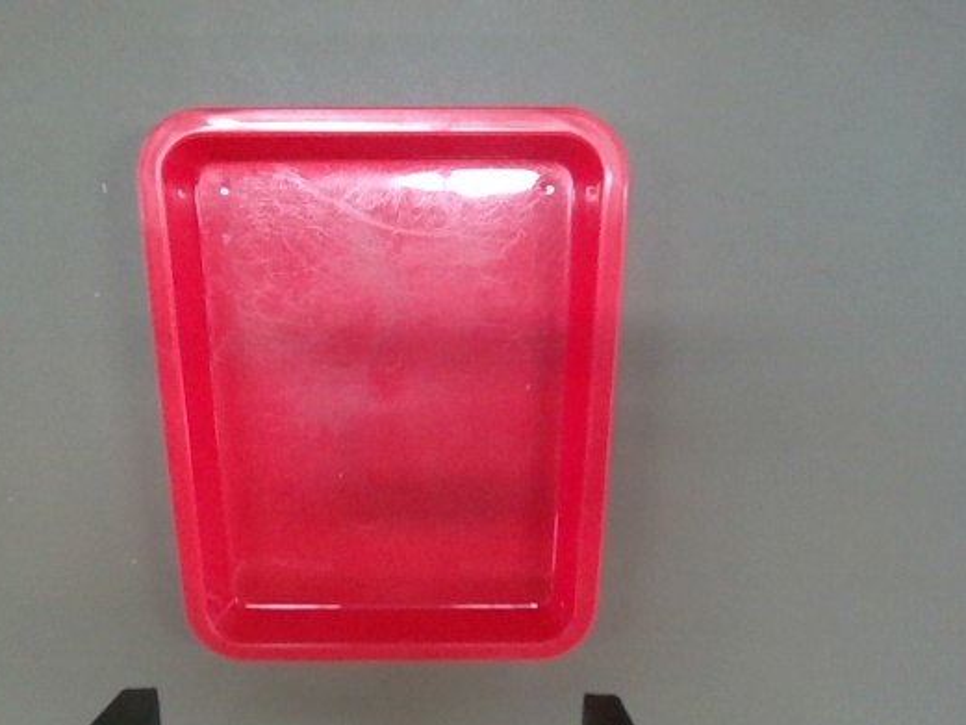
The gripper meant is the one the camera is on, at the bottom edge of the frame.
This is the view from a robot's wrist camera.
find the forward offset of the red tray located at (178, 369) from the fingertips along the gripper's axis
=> 26.1 cm
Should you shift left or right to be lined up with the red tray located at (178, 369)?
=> Left
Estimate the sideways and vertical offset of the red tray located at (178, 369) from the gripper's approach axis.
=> 12.9 cm left, 7.5 cm up
